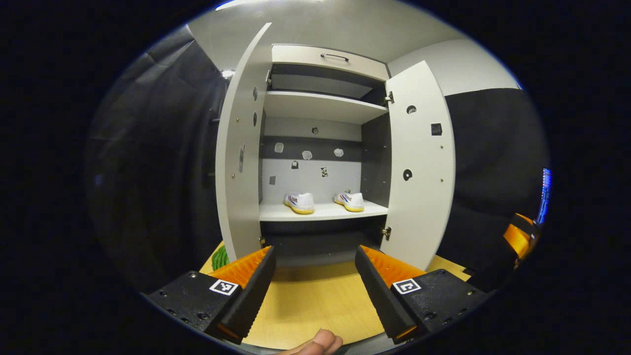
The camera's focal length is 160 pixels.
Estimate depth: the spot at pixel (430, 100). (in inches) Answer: 11.6
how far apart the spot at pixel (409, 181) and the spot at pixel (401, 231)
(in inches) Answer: 7.1
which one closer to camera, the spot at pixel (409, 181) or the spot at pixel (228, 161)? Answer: spot at pixel (228, 161)
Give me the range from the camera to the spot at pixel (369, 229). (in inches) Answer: 25.1
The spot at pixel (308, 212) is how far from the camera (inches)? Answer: 19.4
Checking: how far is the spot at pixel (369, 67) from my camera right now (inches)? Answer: 18.9
